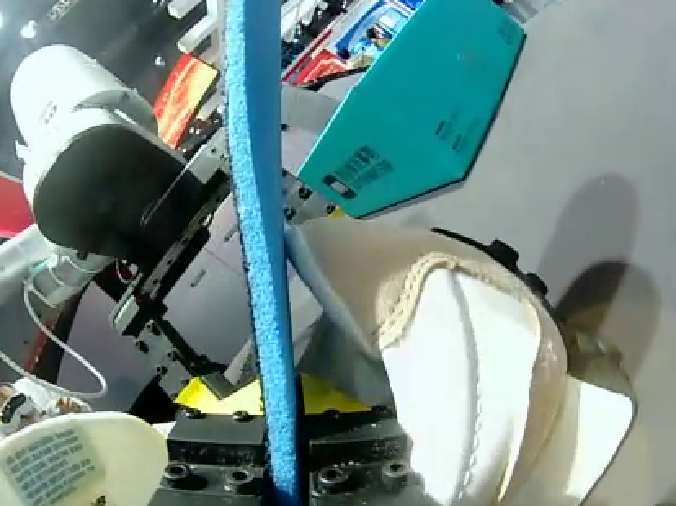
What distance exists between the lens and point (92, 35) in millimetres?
3890

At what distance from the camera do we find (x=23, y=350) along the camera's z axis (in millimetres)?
4078

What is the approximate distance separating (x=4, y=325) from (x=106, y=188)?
24.266 ft

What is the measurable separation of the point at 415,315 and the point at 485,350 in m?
0.02

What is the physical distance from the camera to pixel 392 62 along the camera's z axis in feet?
1.00

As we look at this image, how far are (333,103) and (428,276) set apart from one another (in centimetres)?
72.4

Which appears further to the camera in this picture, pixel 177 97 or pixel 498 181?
pixel 177 97

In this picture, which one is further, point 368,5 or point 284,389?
point 368,5

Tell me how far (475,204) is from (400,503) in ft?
0.85

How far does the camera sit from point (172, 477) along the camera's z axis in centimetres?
5.6

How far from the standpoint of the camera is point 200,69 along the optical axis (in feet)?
20.33

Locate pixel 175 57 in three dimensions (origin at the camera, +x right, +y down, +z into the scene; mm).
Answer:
(-3356, -4281, 6032)

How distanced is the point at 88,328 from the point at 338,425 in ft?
9.36

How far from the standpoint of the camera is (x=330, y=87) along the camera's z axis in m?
2.73

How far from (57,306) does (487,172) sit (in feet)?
2.53

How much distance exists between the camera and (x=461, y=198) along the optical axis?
31.2cm

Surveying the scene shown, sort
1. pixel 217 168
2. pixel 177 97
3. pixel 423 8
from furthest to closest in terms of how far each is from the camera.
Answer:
pixel 177 97
pixel 423 8
pixel 217 168

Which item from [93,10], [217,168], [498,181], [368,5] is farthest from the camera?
[368,5]

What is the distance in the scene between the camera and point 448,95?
0.32 metres

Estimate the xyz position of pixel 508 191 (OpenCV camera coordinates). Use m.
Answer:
(0.132, -0.046, 0.240)

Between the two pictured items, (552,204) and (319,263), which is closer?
(319,263)

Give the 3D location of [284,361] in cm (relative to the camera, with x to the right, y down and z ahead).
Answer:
(-1.1, 2.3, 7.1)

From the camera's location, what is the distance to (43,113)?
164mm
